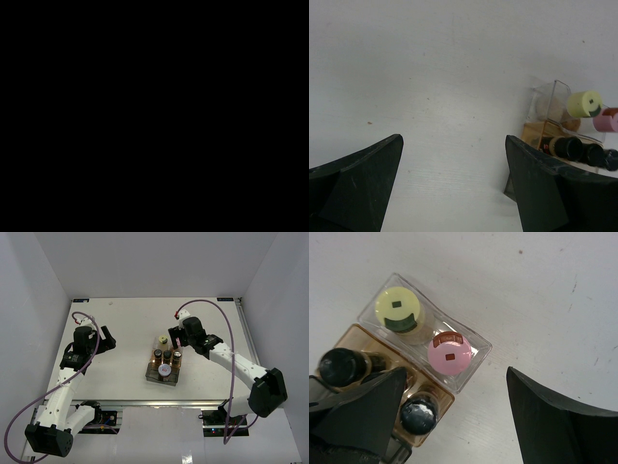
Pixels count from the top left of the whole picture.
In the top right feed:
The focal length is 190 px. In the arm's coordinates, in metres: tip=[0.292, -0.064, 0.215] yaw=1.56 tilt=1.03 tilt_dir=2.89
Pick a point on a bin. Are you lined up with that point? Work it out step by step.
Bin: at (550, 97)
Spot straight below the gripper: (417, 137)
Offset right in the image: about 0.234 m
Offset up in the image: about 0.076 m
Image right, in the arm's axes = (cos(yaw), sin(yaw)) = (cos(1.56), sin(1.56)) = (0.011, 1.000)
Image up, in the arm's axes = (-sin(yaw), cos(yaw)) = (-1.000, 0.011)
Move = offset right * image right + offset up * image up = 0.234 * (0.011, 1.000) + 0.076 * (-1.000, 0.011) = (-0.073, 0.235) m
Goal = tip + move = (0.292, -0.064) + (-0.073, 0.235) = (0.219, 0.171) m
Length of the move = sqrt((-0.073)^2 + 0.235^2) = 0.246 m
Lined up (within 0.02 m)? 0.246 >= 0.02, so no
